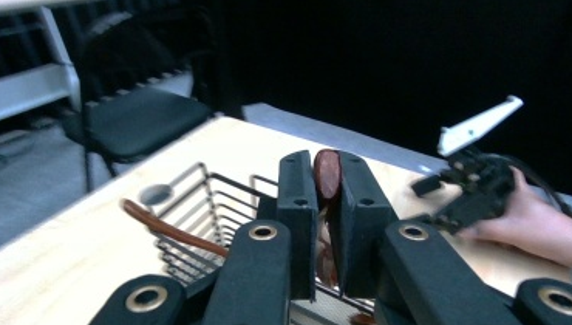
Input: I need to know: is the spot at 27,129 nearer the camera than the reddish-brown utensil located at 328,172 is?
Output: no
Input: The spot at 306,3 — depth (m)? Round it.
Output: About 1.29 m.
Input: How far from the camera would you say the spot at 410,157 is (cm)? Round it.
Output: About 137 cm.
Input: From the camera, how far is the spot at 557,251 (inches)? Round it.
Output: Around 14 in.
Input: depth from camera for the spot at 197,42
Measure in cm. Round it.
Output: The spot at 197,42 sits about 98 cm away.
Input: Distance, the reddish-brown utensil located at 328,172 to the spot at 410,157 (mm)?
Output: I get 1366 mm.
